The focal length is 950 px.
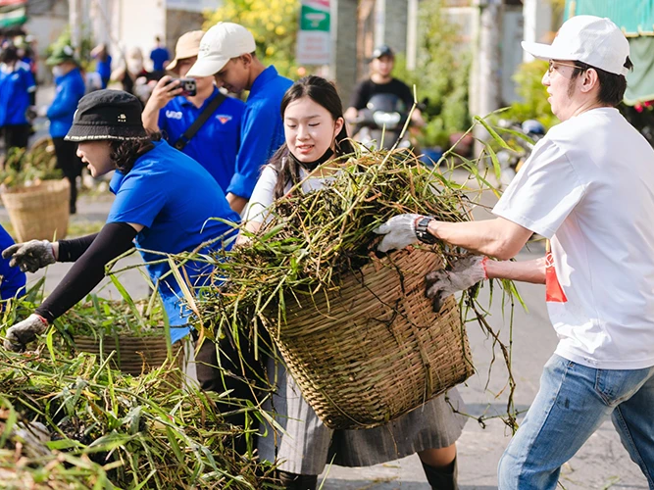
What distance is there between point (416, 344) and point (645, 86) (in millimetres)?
6696

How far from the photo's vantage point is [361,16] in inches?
938

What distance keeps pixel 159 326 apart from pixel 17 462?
1952 mm

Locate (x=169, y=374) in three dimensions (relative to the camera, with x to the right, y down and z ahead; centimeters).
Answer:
(-58, 48, 349)

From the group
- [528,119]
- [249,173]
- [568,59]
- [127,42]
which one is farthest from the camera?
[127,42]

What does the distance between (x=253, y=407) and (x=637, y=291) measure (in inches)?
53.0

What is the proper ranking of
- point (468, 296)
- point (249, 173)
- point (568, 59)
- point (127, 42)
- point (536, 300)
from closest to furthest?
point (568, 59), point (468, 296), point (249, 173), point (536, 300), point (127, 42)

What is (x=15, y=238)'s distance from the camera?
8790 mm

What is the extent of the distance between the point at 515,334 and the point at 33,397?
4361mm

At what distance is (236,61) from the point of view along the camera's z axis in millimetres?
4900

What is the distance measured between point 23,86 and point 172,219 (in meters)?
10.6

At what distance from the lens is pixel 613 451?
4.59 m

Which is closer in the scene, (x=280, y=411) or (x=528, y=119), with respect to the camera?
(x=280, y=411)

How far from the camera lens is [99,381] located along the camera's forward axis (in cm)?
307

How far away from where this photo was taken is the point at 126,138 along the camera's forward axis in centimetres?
364

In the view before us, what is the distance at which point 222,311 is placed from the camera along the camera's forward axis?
10.1ft

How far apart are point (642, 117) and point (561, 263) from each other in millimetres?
7493

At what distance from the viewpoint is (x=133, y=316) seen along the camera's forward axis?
4084 millimetres

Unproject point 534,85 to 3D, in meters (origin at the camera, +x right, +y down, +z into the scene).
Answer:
(2.59, -1.99, 11.79)

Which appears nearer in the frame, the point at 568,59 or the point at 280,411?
the point at 568,59

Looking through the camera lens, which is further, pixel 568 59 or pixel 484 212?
pixel 484 212

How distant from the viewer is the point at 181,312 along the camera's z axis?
3316mm

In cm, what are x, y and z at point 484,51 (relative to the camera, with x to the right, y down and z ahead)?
(225, -276, 1348)
